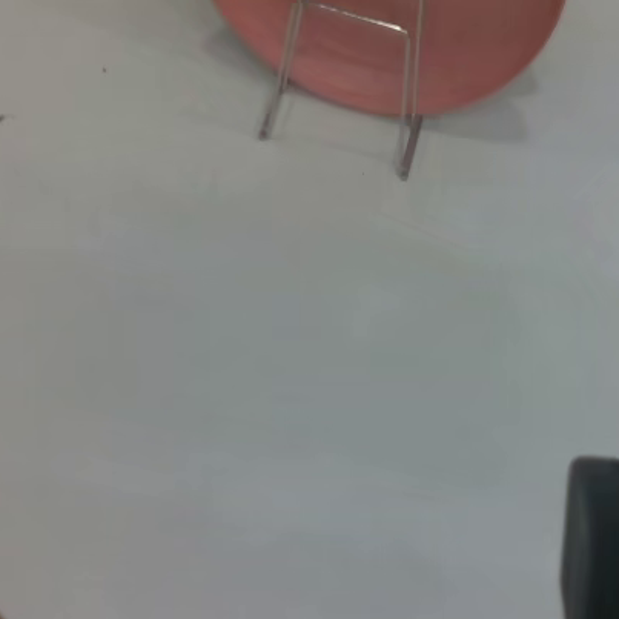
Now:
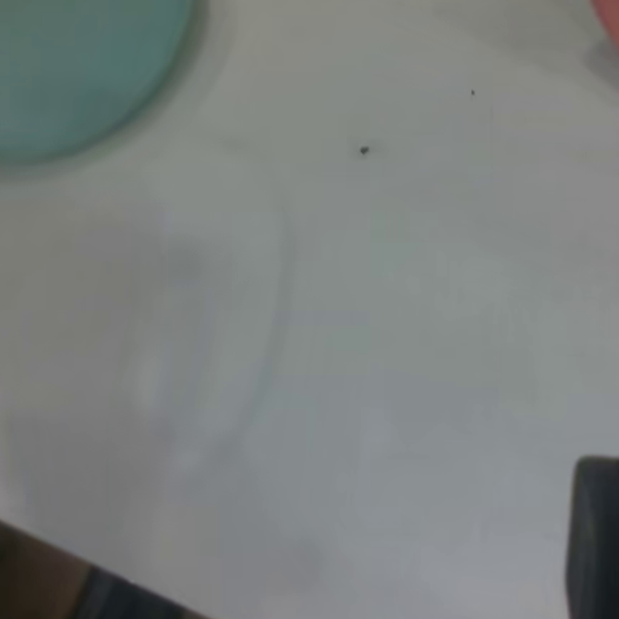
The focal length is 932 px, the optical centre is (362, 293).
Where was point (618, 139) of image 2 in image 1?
[236, 103]
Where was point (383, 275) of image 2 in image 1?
[27, 222]
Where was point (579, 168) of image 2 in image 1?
[206, 126]
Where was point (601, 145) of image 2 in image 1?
[223, 108]
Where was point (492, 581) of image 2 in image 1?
[156, 468]
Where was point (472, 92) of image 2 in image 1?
[103, 69]
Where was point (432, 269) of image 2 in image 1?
[77, 213]
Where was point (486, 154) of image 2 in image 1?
[120, 118]
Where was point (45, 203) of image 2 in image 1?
out of view
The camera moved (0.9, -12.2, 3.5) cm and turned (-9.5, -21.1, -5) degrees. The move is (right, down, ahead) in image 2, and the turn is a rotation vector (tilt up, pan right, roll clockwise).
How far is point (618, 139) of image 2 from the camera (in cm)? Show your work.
In image 1: (236, 103)
Lens distortion: small
With the camera's turn undone = (236, 103) rotated by (9.5, 21.1, 5) degrees = (613, -69)
Parallax in y = -69 - 139 = -208 px
Pixels from centre = -69 - 293 = -362 px
Depth = (focal length * move down - pixels from centre * move ahead) / parallax = (932 * (-12.2) - (-362) * 3.5) / (-208) = (-11370.4 - (-1267)) / (-208) = -10103.4 / (-208) = 48.6 cm
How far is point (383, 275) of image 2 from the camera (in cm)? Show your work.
In image 1: (27, 222)
Lens distortion: small
With the camera's turn undone = (27, 222) rotated by (9.5, 21.1, 5) degrees = (394, 57)
Parallax in y = 57 - 275 = -218 px
Pixels from centre = 57 - 293 = -236 px
Depth = (focal length * move down - pixels from centre * move ahead) / parallax = (932 * (-12.2) - (-236) * 3.5) / (-218) = (-11370.4 - (-826)) / (-218) = -10544.4 / (-218) = 48.4 cm
